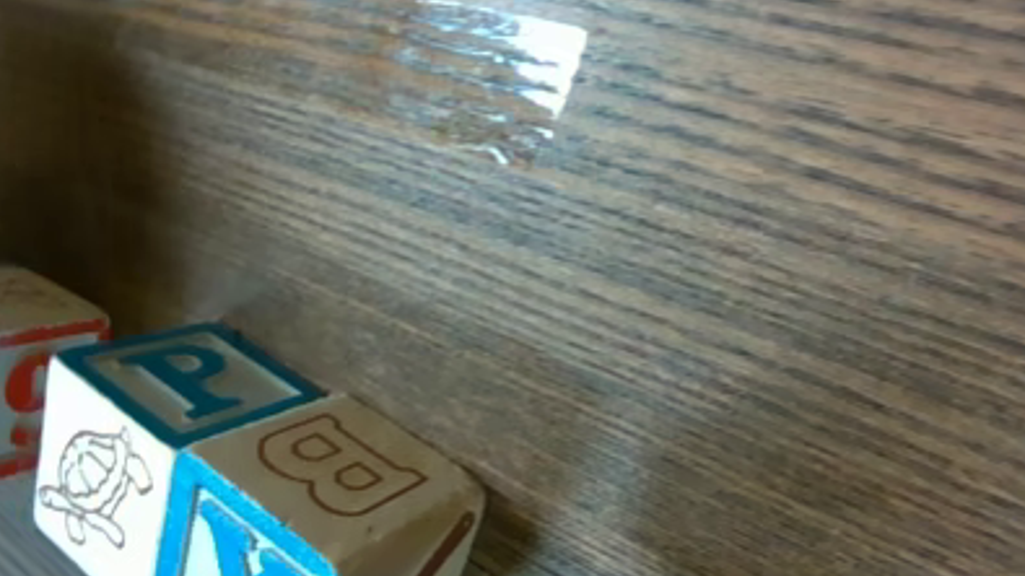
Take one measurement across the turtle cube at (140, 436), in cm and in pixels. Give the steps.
Physical size ≈ 4.0 cm
Endpoints: (58, 547), (223, 328)
Size in pixels = √((223 − 58)² + (547 − 328)²) = 274 px
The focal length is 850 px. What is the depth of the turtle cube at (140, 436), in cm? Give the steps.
Distance from the camera = focal length × physical size / size in pixels = 850 × 4.0 / 274 = 12.4 cm
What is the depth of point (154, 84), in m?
0.141
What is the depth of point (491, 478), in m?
0.117
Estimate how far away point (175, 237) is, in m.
0.145
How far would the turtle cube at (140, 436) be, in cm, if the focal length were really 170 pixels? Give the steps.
Distance from the camera = focal length × physical size / size in pixels = 170 × 4.0 / 274 = 2.5 cm
